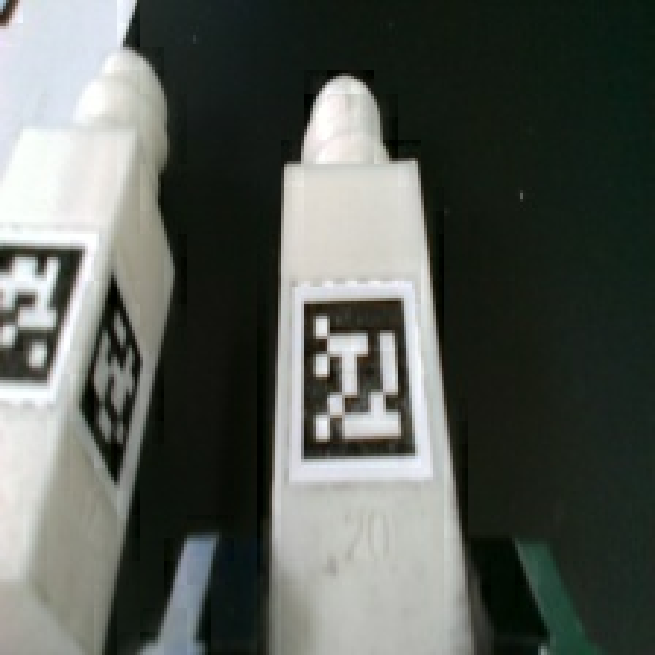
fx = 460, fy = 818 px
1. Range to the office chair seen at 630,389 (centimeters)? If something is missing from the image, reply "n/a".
n/a
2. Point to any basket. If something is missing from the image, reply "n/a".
n/a
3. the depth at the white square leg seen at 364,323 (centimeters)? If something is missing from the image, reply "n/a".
8.2 centimetres
